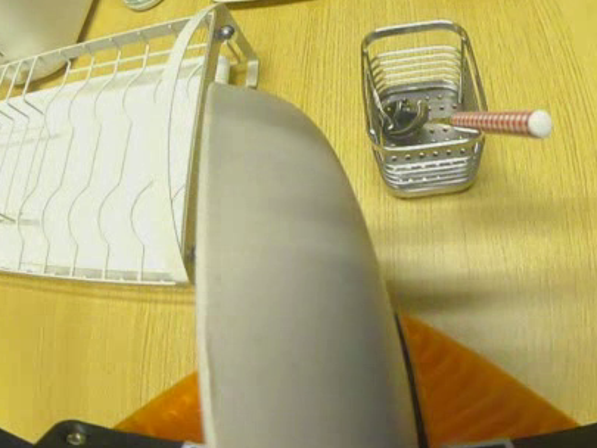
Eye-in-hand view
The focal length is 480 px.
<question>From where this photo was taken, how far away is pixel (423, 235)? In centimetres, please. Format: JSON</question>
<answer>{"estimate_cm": 34.0}</answer>
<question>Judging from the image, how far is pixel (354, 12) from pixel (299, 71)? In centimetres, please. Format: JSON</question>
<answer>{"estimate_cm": 9.2}</answer>
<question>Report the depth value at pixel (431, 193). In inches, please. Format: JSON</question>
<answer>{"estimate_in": 13.3}</answer>
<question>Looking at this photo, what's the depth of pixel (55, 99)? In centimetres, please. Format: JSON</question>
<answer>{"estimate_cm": 48.9}</answer>
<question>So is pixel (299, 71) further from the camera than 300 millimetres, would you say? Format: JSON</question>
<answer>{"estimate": true}</answer>
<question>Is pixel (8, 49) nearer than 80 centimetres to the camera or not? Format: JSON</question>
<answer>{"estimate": true}</answer>
